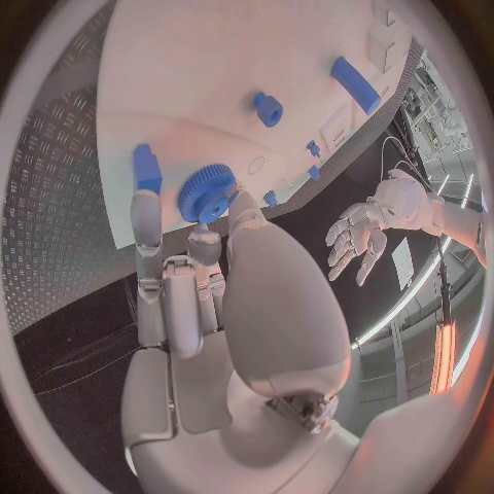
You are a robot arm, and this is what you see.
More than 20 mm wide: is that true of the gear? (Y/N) Y
